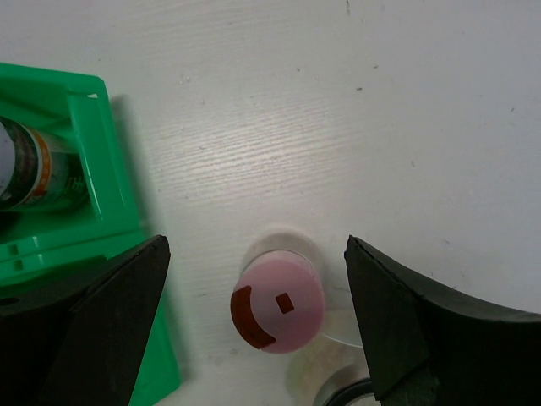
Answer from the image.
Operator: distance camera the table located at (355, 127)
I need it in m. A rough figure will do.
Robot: 0.26
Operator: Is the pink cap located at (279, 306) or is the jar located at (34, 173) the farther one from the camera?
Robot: jar
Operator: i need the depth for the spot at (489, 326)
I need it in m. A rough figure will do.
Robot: 0.05
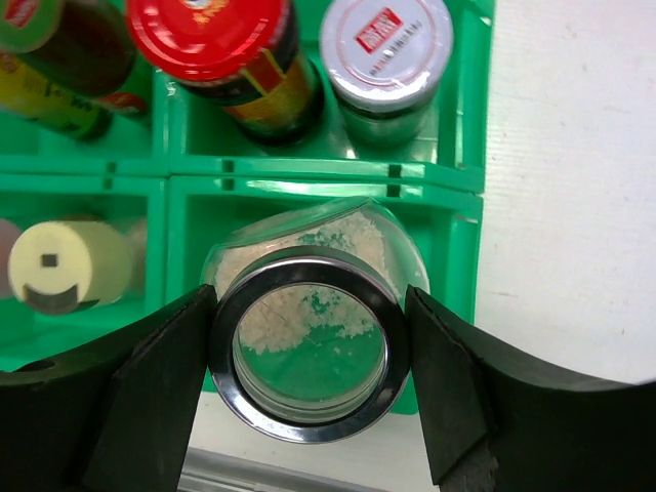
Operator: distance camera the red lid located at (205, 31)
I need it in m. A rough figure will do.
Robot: 0.15
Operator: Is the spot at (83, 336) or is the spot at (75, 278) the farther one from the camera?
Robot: spot at (83, 336)
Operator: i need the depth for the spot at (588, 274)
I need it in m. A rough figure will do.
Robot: 0.27
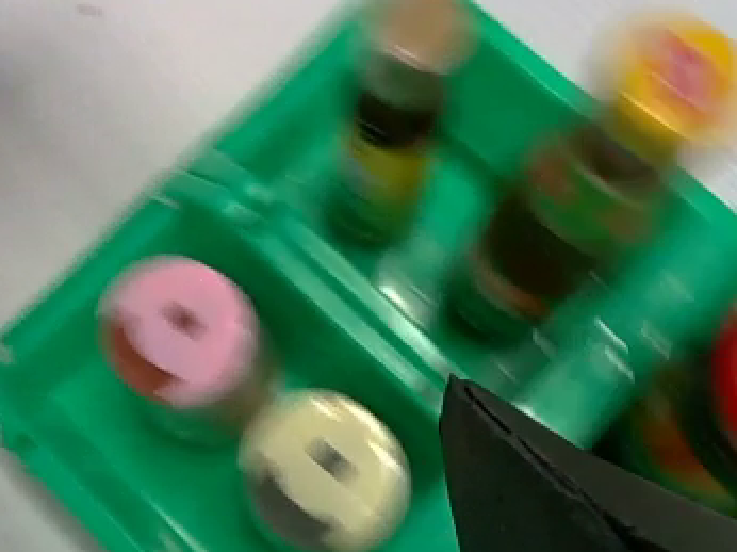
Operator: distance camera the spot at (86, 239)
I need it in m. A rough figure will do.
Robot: 0.38
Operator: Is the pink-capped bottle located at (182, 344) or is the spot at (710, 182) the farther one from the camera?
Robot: spot at (710, 182)
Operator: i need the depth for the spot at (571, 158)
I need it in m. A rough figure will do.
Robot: 0.24
